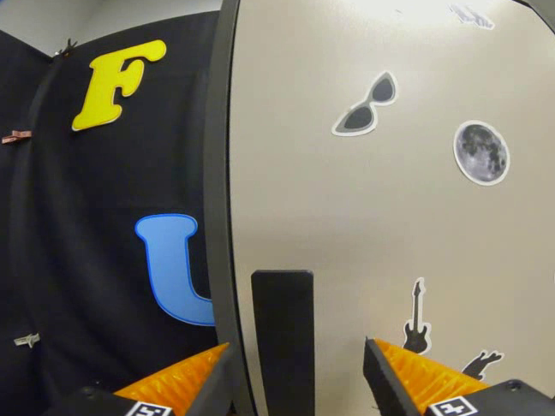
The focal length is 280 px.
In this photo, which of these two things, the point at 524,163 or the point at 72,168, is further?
the point at 72,168

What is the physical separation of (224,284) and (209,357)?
0.06 meters

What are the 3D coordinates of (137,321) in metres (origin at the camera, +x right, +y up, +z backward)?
(-0.376, -0.330, -0.597)

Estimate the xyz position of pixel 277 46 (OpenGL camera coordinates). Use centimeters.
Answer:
(-0.2, 13.5, -16.9)

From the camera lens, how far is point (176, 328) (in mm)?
588

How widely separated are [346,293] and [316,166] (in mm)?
89

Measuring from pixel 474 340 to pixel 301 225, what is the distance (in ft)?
0.53

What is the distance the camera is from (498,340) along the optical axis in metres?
0.13

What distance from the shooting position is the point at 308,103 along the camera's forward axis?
0.16m

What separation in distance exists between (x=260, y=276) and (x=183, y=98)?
0.71 m

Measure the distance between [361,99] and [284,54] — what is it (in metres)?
0.07

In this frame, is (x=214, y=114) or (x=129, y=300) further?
(x=129, y=300)

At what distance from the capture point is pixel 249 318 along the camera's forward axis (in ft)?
0.53

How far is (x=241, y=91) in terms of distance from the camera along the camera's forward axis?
172mm

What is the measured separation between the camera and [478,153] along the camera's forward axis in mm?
142

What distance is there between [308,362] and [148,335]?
63.0 cm

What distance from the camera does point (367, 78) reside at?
15.7cm

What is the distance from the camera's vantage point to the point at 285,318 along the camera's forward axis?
15.2 cm

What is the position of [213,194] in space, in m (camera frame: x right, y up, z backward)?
(-0.041, 0.010, -0.171)

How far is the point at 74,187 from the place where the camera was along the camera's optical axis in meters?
0.68

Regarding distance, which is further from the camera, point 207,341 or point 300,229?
point 207,341
